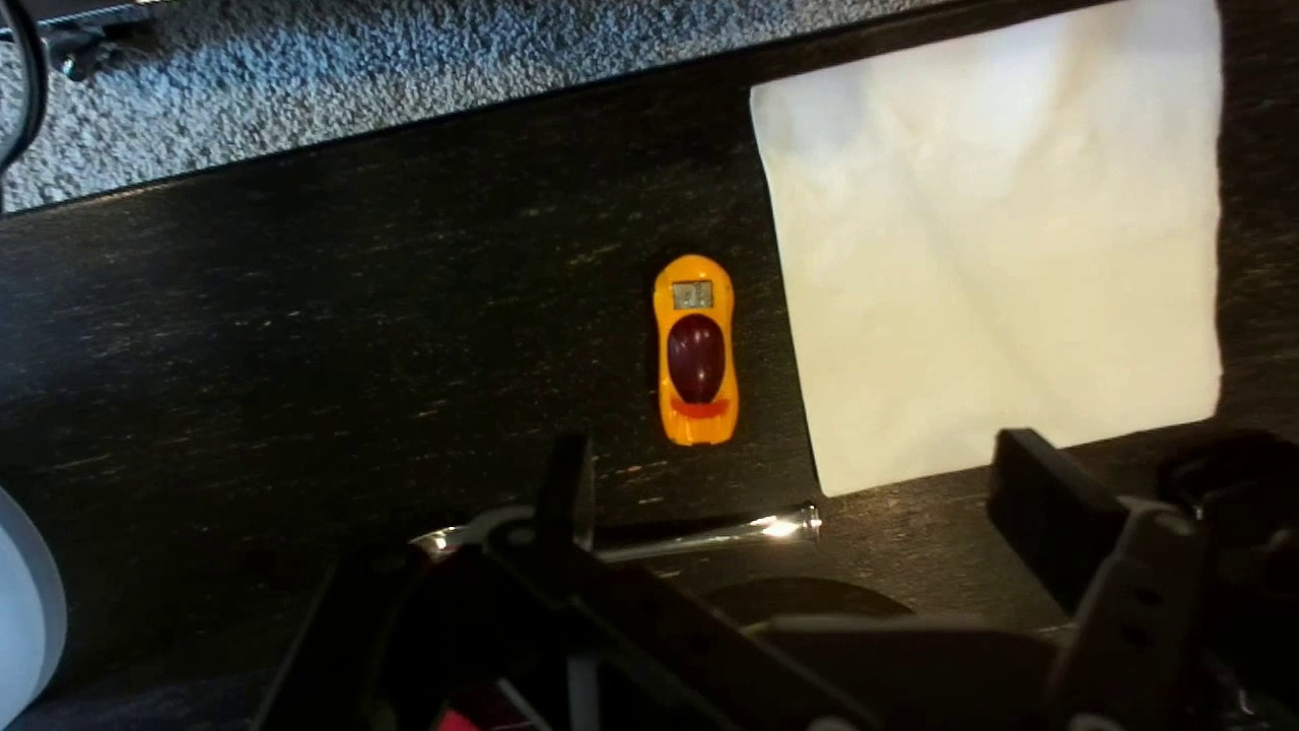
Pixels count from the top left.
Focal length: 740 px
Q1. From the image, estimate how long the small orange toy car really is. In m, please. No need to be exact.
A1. 0.07 m

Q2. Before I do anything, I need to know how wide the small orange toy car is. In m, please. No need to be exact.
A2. 0.03 m

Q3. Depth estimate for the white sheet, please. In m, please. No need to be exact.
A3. 0.28 m

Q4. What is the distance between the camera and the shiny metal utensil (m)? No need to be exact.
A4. 0.32 m

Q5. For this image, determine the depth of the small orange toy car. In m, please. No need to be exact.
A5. 0.28 m

